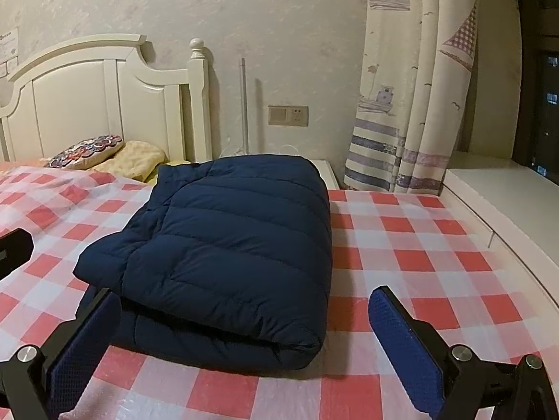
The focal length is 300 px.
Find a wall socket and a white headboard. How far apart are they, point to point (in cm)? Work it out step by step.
Wall socket: pixel (280, 115), depth ≈ 121.8 cm
White headboard: pixel (88, 87), depth ≈ 123.1 cm
Difference across the image ≈ 94.7 cm
Depth difference = 123.1 − 121.8 = 1.3 cm
Distance = √(difference across the image² + depth difference²) = √(94.7² + 1.3²) = 94.7 cm
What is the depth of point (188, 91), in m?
1.20
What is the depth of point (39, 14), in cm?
111.3
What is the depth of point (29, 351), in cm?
6.2
